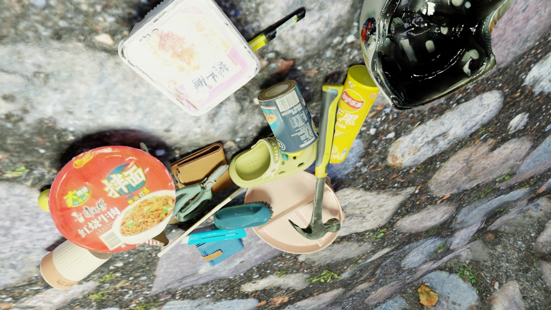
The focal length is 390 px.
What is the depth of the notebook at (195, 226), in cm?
85.5
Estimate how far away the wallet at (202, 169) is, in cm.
79.1
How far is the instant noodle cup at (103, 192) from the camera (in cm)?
66.8
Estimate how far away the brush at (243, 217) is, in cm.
89.3
